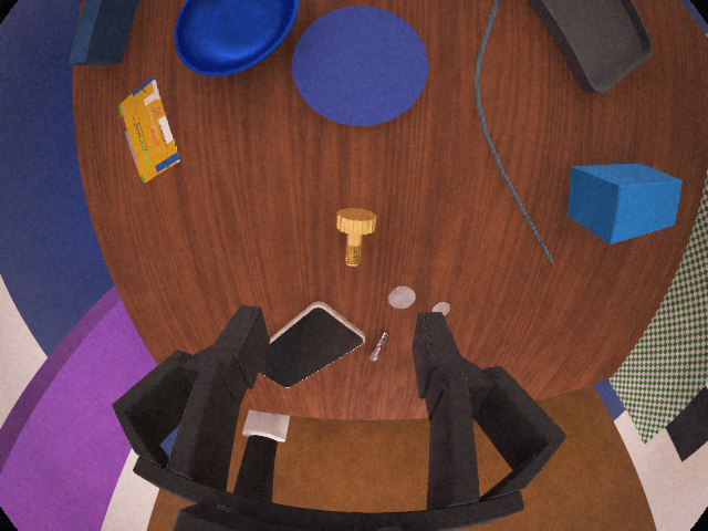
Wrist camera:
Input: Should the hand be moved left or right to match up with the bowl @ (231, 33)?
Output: left
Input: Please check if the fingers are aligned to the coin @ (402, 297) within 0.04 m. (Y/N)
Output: N
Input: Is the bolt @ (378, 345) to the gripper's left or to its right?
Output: right
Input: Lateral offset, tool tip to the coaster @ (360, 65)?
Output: right: 0.006 m
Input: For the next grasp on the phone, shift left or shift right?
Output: left
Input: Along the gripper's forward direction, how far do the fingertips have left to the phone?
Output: approx. 0.104 m
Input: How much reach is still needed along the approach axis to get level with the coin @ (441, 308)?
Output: approx. 0.113 m
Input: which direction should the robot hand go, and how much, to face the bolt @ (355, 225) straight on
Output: right: 0.004 m, up: 0.016 m
